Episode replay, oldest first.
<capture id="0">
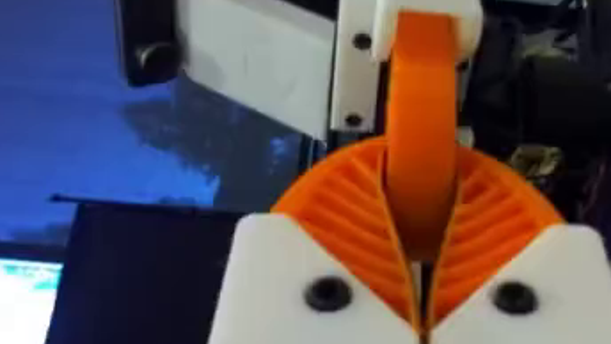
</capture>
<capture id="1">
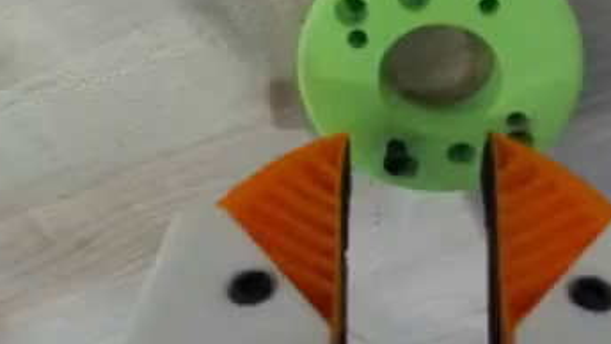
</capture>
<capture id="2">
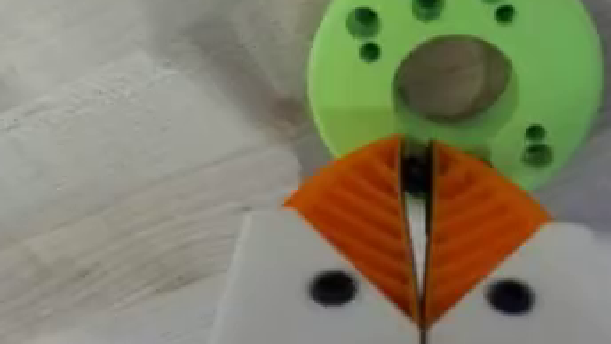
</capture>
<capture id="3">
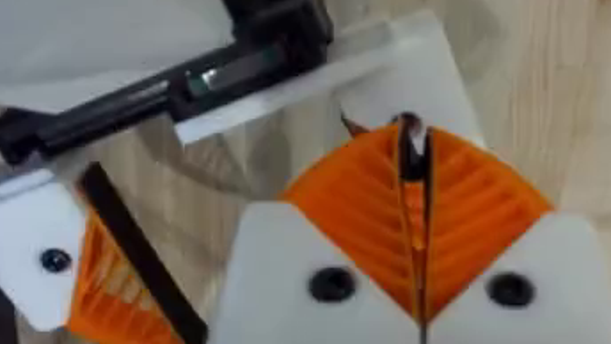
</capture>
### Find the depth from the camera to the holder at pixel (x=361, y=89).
Depth: 20.3 centimetres.

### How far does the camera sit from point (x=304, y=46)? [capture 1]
Somewhere near 19.6 centimetres.

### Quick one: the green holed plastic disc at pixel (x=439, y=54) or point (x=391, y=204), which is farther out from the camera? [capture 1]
That would be point (x=391, y=204).

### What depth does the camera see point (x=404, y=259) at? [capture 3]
About 15.9 centimetres from the camera.

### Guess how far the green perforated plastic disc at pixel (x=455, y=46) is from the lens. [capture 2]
About 19.9 centimetres.

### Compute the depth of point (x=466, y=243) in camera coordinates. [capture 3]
I'd say 15.4 centimetres.

